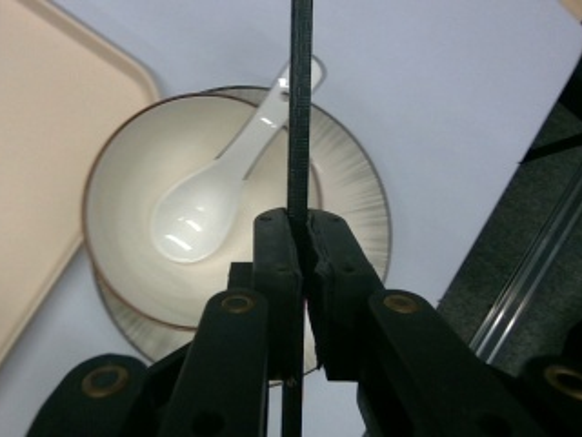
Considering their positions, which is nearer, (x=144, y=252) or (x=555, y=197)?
(x=144, y=252)

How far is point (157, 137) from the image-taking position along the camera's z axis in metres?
0.197

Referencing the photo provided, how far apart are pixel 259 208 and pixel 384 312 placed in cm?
18.0

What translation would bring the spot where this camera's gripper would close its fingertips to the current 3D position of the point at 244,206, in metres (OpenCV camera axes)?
(-0.030, -0.014, 0.130)

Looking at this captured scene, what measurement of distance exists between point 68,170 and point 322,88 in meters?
0.174

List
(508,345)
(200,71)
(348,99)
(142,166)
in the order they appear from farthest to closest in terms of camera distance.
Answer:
1. (508,345)
2. (348,99)
3. (200,71)
4. (142,166)

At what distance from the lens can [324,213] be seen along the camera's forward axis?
114mm

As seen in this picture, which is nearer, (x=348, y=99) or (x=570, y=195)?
(x=348, y=99)

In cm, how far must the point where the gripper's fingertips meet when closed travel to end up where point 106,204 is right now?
12.2

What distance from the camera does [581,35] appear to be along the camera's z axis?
12.50 inches

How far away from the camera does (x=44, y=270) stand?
0.231m

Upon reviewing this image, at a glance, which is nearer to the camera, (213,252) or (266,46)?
(213,252)

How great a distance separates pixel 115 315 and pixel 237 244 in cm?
8.1

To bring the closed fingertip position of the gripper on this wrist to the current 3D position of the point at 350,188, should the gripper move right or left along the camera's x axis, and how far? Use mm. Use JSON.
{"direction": "right", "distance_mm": 38}

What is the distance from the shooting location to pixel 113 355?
58mm

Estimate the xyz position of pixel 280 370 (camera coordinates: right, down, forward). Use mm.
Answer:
(-2, 30, 79)

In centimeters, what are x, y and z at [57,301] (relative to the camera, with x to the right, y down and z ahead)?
(-14.6, 5.2, 23.7)

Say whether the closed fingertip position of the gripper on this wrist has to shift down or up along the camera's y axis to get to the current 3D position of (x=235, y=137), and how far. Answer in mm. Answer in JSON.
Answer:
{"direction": "up", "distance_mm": 47}

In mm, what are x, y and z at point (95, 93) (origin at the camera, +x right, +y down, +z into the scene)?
(-122, -78, 237)

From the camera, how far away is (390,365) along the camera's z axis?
0.202 ft

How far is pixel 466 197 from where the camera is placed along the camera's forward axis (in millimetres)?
300

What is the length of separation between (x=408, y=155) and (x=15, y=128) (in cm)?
25.8

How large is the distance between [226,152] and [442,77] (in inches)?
7.20

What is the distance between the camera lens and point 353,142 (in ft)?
0.819

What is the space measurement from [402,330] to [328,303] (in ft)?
0.054

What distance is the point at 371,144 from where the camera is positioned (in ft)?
0.924

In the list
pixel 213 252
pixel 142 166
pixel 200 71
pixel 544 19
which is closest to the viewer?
pixel 142 166
